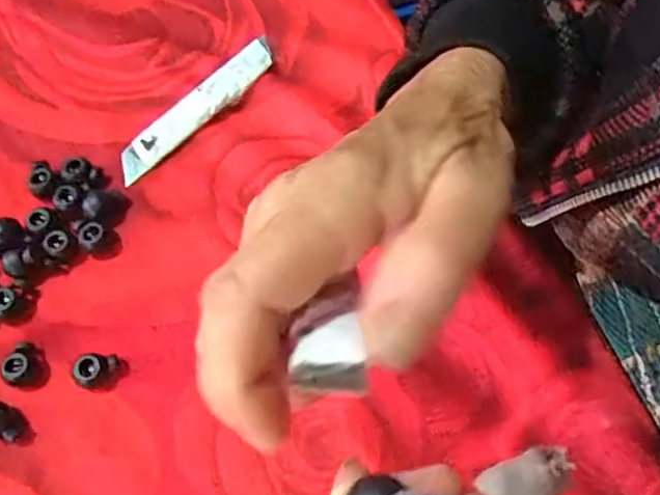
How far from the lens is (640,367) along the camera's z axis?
0.830ft

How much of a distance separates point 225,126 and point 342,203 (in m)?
0.19

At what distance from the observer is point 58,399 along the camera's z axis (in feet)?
0.92

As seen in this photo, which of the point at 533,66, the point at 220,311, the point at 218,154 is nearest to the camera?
the point at 220,311

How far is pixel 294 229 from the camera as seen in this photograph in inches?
5.93

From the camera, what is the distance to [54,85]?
1.128ft

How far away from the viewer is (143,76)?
341 millimetres

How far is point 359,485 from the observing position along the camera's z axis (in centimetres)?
15.0

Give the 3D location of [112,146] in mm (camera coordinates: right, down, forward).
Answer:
(-112, -52, 326)

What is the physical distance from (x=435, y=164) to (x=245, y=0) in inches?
9.42

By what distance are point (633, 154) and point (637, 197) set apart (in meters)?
0.01

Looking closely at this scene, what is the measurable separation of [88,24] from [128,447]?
0.23 metres

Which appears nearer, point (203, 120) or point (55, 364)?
point (55, 364)

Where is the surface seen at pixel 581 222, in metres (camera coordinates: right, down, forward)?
(0.104, -0.010, 0.259)

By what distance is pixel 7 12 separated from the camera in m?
0.36

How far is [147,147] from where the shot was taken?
1.050 feet

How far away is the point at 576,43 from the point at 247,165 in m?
0.16

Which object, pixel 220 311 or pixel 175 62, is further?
pixel 175 62

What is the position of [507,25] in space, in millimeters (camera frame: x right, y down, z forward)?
(71, -89, 251)

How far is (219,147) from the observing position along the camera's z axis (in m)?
0.32

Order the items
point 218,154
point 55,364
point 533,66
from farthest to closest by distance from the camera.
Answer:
point 218,154
point 55,364
point 533,66

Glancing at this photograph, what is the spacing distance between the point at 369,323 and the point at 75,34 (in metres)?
0.29

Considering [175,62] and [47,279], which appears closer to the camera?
[47,279]
